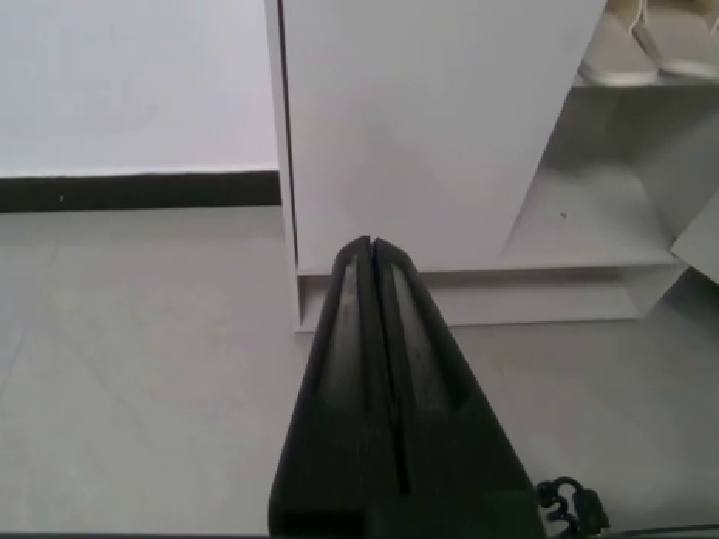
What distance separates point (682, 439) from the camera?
1.966 feet

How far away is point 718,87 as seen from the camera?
0.527 meters

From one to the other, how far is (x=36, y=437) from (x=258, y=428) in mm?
252

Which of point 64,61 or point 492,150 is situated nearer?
point 492,150

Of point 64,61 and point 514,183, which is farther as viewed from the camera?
point 64,61

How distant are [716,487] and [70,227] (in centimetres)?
89.8

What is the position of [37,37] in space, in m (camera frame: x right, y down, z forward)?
(-0.381, -0.274, 0.572)

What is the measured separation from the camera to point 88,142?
678 millimetres

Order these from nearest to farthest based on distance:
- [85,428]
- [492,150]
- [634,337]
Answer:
1. [492,150]
2. [85,428]
3. [634,337]

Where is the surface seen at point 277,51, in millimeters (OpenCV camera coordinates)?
(-59, -154, 355)

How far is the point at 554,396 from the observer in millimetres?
625

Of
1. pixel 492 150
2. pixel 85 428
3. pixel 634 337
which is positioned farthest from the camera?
pixel 634 337

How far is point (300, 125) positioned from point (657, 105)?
17.91 inches

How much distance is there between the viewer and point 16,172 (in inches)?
27.39

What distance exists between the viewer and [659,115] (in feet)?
2.003

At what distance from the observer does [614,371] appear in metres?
0.653

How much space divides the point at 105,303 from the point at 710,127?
2.428ft

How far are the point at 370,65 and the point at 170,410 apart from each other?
0.439 metres

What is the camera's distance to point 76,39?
1.898 feet

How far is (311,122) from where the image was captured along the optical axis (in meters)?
0.407

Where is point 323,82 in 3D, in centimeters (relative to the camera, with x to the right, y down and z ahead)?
(-2.8, -14.2, 38.3)

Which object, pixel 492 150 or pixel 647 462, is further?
pixel 647 462

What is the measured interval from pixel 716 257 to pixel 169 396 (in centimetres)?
62.6
